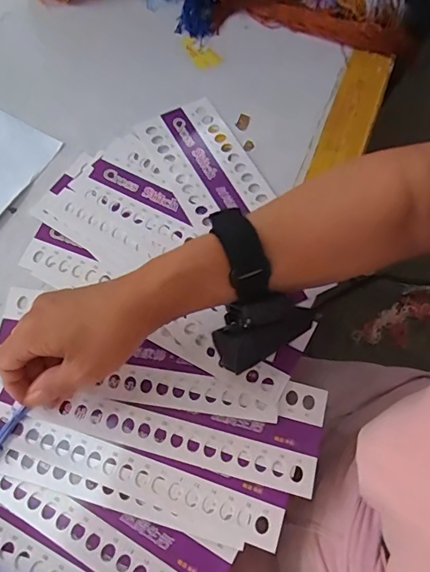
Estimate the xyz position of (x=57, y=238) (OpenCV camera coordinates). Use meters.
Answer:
(-0.147, -0.043, 0.407)

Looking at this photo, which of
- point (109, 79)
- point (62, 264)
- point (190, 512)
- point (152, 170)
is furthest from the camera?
point (109, 79)

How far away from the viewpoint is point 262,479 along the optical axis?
1.086ft

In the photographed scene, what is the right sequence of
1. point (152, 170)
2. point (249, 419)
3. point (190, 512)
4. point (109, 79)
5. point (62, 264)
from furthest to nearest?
point (109, 79), point (152, 170), point (62, 264), point (249, 419), point (190, 512)

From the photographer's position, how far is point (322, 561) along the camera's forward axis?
0.327 metres

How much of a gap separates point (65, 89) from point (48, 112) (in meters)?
0.036

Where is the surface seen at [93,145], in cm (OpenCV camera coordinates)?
(-12.3, -13.9, 45.2)

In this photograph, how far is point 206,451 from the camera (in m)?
0.338

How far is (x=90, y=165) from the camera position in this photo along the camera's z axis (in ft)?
1.455

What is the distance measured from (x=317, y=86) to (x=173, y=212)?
0.234 metres

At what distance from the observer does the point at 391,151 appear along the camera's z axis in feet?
1.071

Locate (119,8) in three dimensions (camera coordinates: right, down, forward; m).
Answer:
(-0.113, -0.316, 0.535)

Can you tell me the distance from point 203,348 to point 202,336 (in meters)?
0.012

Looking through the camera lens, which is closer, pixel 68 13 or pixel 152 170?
pixel 152 170

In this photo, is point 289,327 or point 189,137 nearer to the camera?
point 289,327

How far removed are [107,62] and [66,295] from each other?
324 mm

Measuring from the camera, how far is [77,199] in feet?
1.396

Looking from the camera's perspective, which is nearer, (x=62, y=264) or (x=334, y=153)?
(x=62, y=264)

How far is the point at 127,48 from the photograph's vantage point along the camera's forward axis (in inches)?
20.07

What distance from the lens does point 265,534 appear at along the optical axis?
313 mm

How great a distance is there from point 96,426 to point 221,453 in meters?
0.101

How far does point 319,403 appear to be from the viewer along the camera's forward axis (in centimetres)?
36.3

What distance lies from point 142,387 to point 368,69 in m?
0.415
